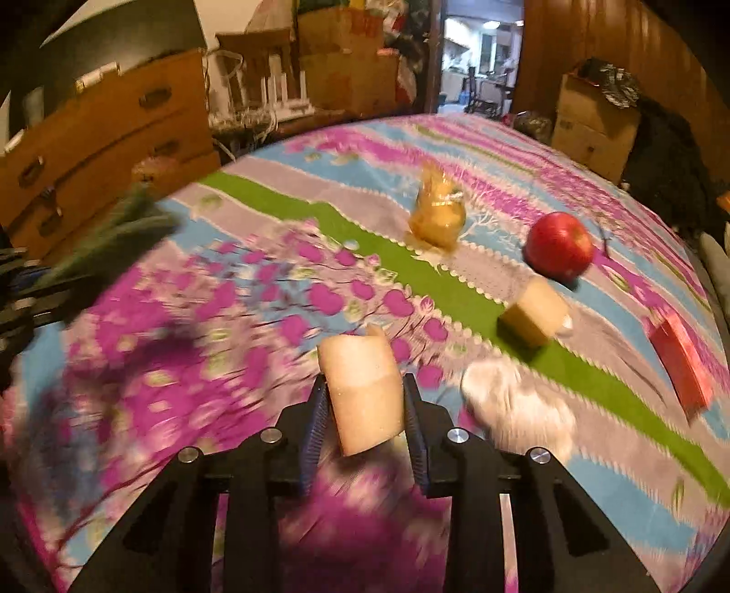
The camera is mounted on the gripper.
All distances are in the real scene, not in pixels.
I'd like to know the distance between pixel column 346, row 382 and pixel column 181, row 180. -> 36.5 inches
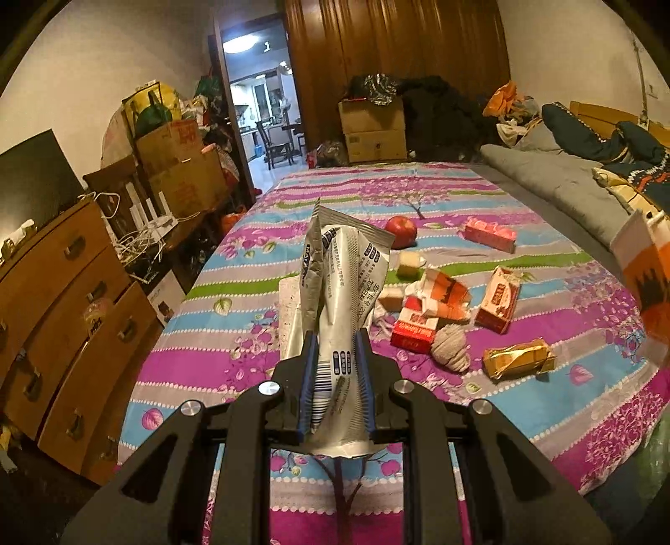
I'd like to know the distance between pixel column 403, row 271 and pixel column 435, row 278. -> 3.7 inches
